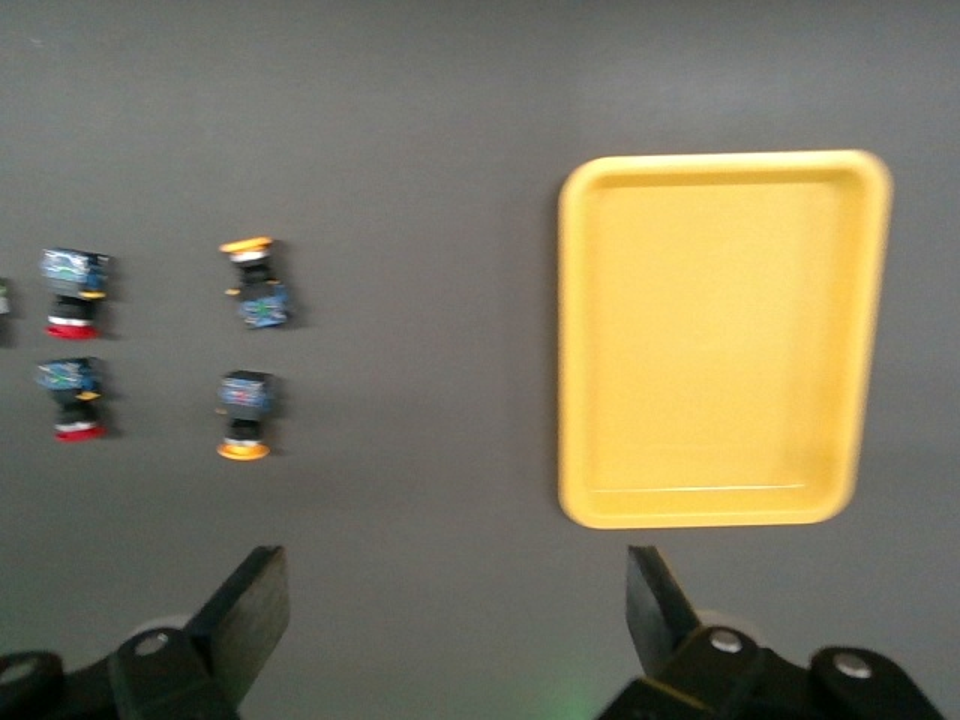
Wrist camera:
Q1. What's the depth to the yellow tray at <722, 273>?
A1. About 509 millimeters.

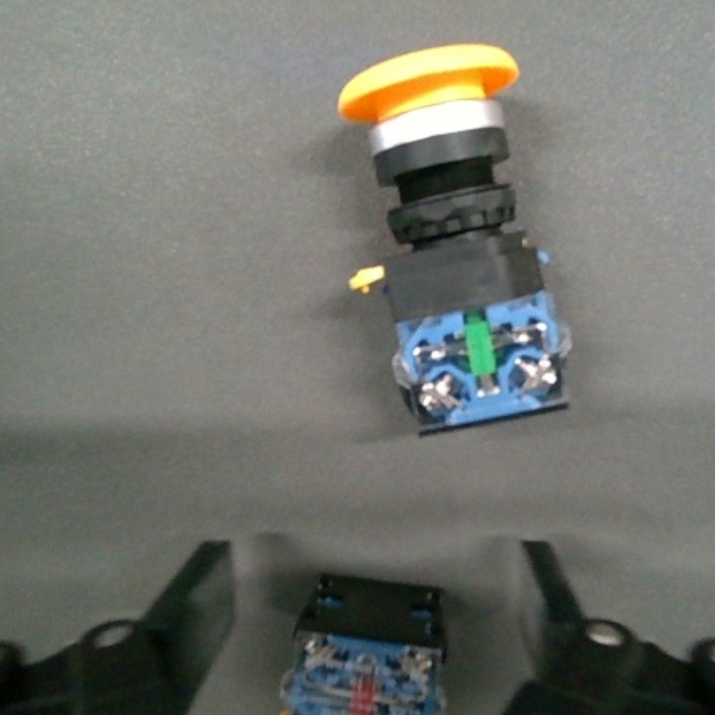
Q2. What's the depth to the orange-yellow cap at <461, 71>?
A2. About 120 millimeters.

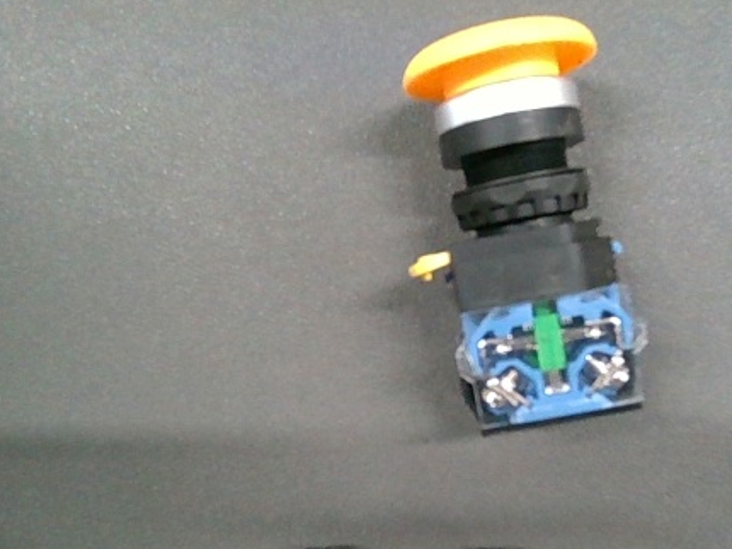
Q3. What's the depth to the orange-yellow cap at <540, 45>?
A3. About 119 millimeters.

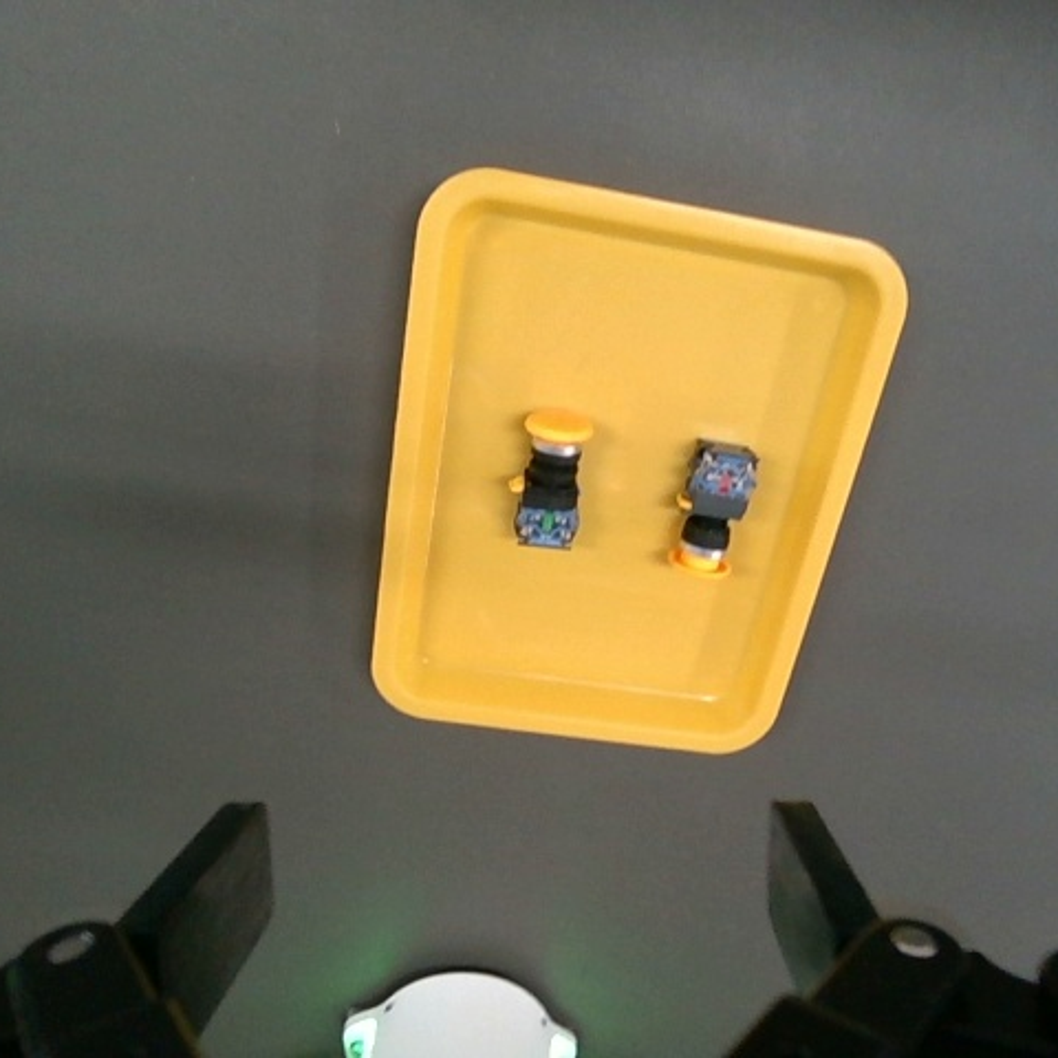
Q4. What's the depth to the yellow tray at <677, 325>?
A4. About 488 millimeters.

